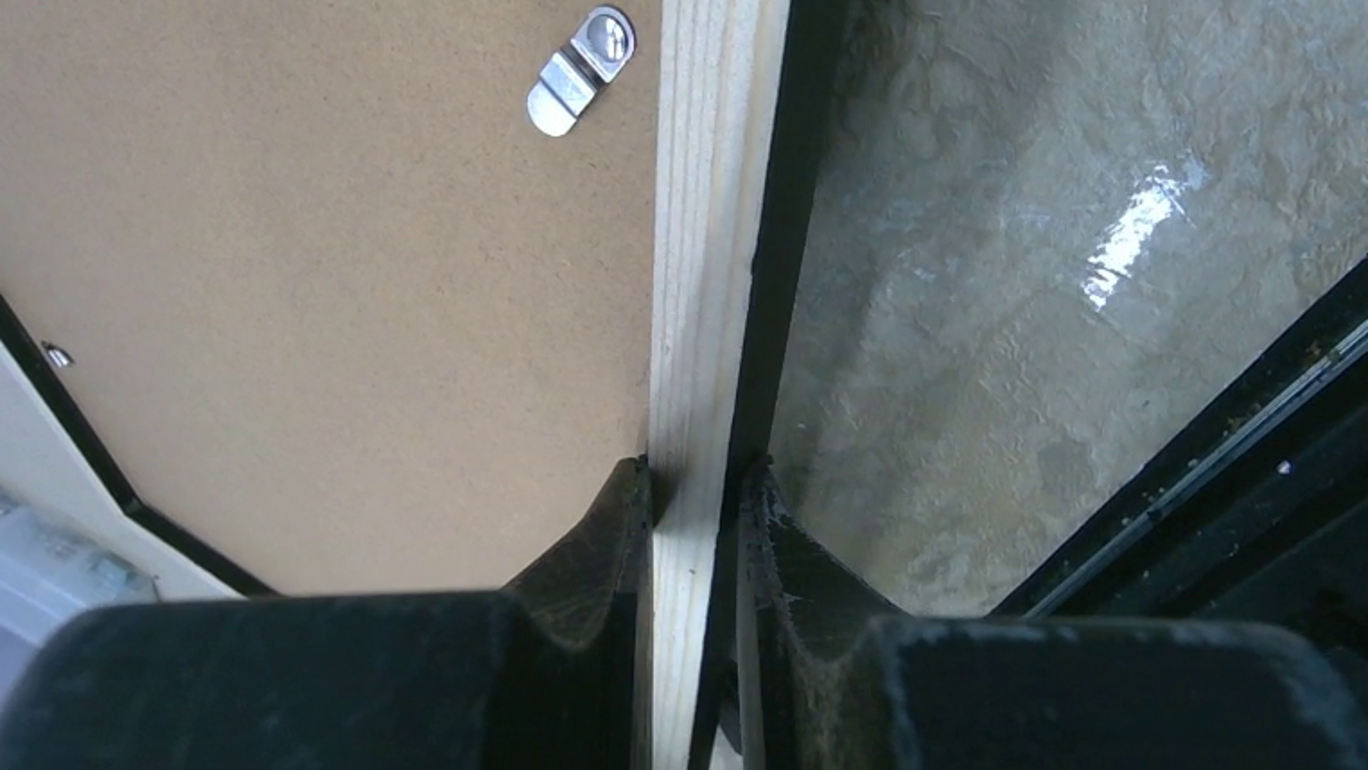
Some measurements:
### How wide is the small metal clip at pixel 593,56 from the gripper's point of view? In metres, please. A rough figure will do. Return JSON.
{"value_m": 0.01}

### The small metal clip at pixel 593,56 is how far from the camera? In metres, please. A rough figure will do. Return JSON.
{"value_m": 0.15}

